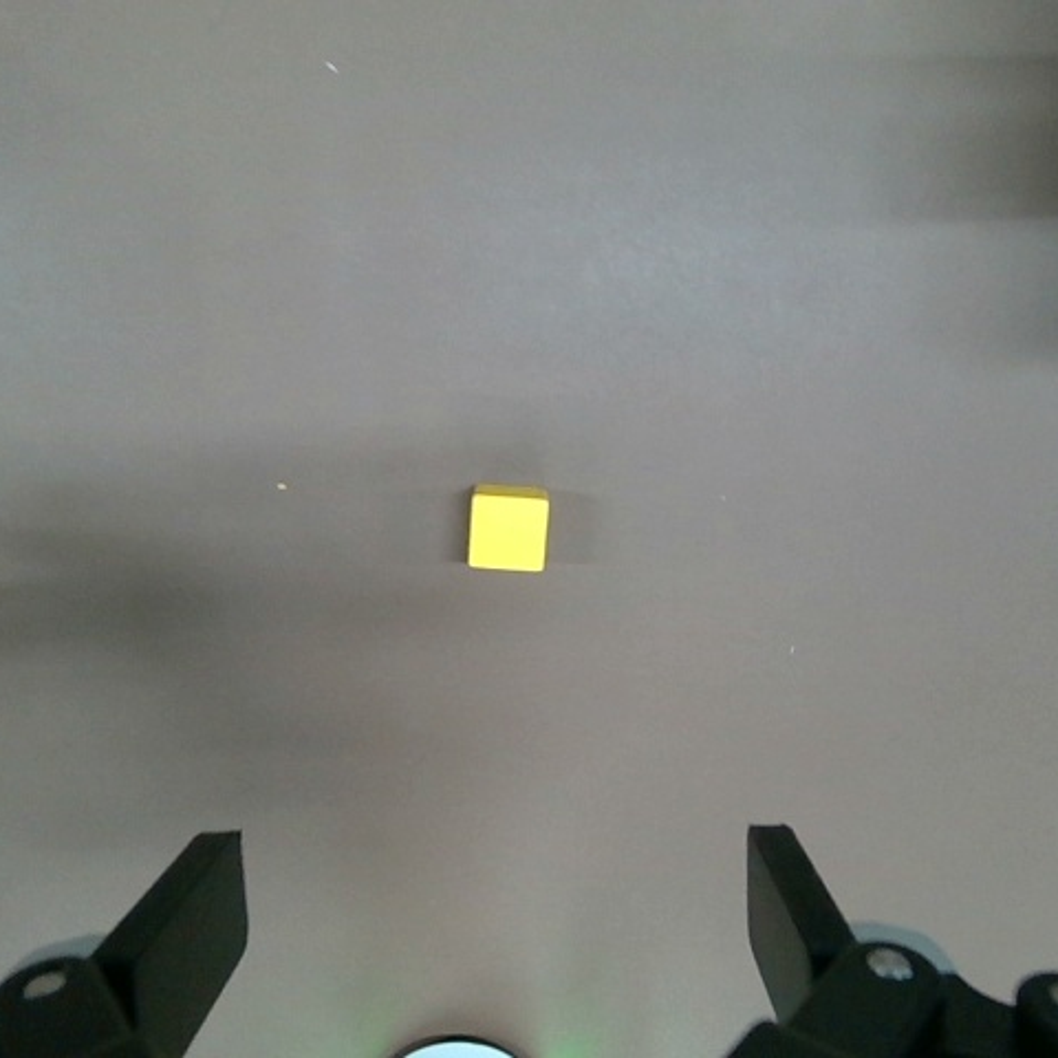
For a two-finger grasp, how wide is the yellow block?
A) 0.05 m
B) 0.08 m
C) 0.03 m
A)
